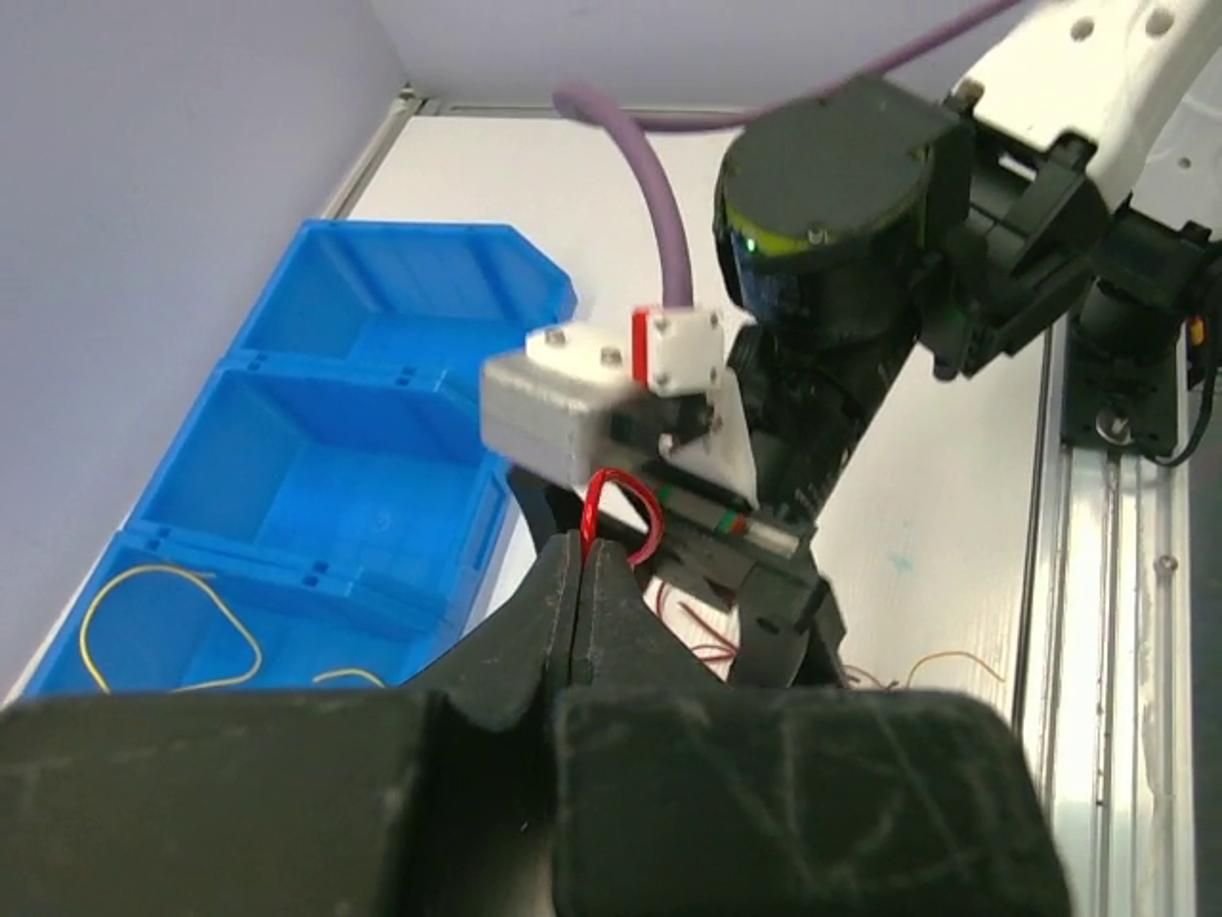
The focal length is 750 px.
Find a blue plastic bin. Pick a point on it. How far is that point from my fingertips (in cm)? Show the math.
Where the fingertips would meet: pixel (587, 550), depth ≈ 14.9 cm
Blue plastic bin: pixel (379, 295), depth ≈ 70.9 cm
Forward = object depth - fingertip depth = 70.9 - 14.9 = 56.0 cm
Right of the fingertips ≈ -22.0 cm
Down from the fingertips ≈ -18.2 cm
Total distance = √(forward² + right² + down²) = √(56.0² + (-22.0)² + (-18.2)²) = 62.9 cm
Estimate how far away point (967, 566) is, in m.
0.504
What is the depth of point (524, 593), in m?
0.110
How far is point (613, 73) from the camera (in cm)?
83.7
